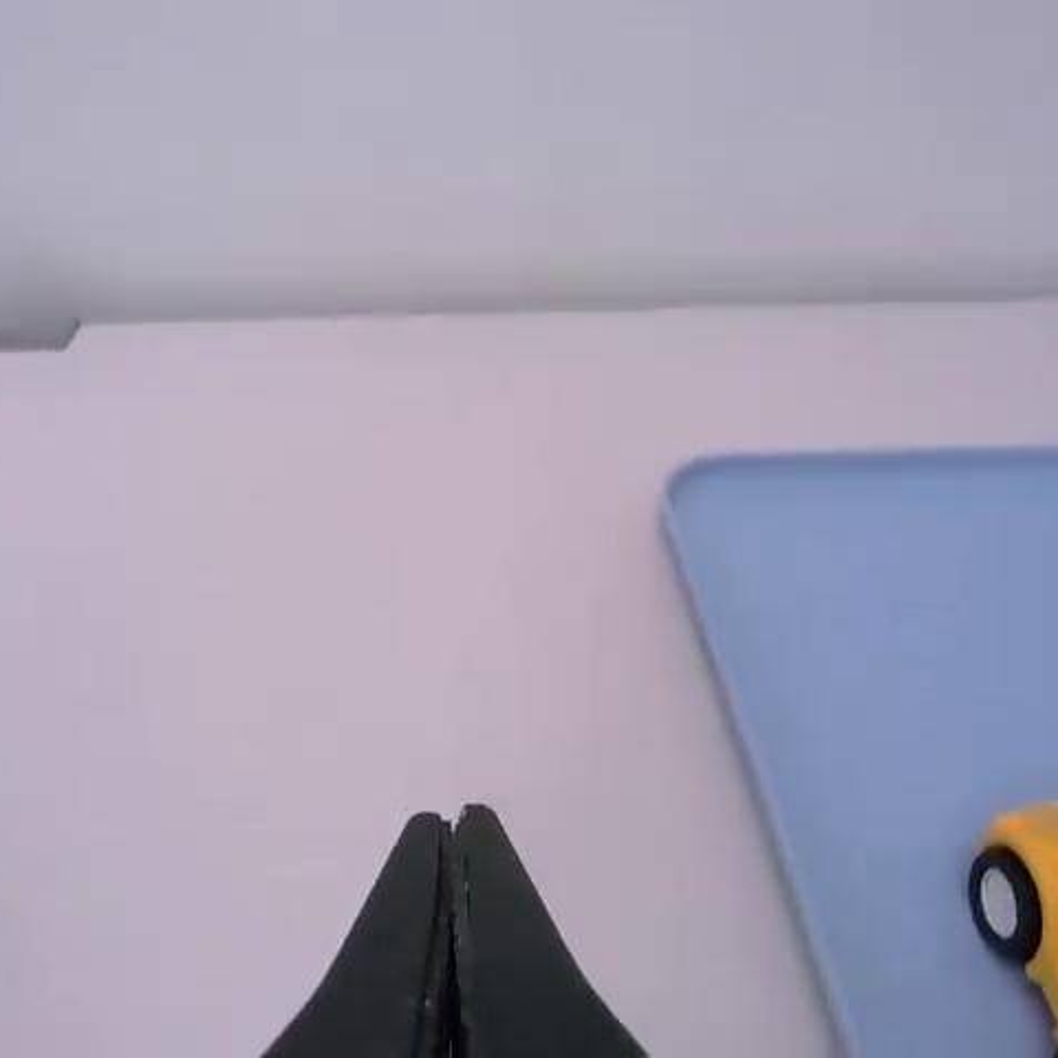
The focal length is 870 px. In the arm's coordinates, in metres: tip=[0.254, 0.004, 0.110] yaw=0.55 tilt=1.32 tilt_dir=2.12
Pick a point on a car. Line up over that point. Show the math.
Car: at (1056, 880)
Where the gripper would land: below the picture
Offset right in the picture ≈ 0.148 m
Offset up in the picture ≈ 0.058 m
Picture right, in the arm's axes = (cos(yaw), sin(yaw)) = (cos(0.55), sin(0.55)) = (0.853, 0.523)
Picture up, in the arm's axes = (-sin(yaw), cos(yaw)) = (-0.523, 0.853)
Move = offset right * picture right + offset up * picture up = 0.148 * (0.853, 0.523) + 0.058 * (-0.523, 0.853) = (0.096, 0.127) m
Goal = tip + move = (0.254, 0.004) + (0.096, 0.127) = (0.350, 0.131) m
Distance to move = sqrt(0.096^2 + 0.127^2) = 0.159 m
Lined up to begin with (within 0.02 m)? 0.159 >= 0.02, so no
